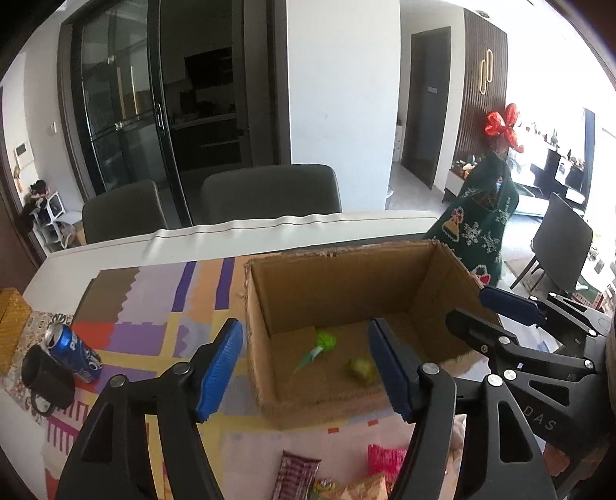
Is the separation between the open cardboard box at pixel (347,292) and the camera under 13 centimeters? Nope.
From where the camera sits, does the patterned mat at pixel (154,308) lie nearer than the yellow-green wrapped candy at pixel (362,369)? Nope.
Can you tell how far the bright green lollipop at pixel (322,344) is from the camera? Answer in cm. Maybe 30.7 centimeters.
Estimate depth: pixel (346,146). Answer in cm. Somewhere near 119.2 centimeters.
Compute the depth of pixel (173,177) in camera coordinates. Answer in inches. Close to 49.7 inches.
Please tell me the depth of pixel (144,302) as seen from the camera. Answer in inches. Looks like 15.0 inches.
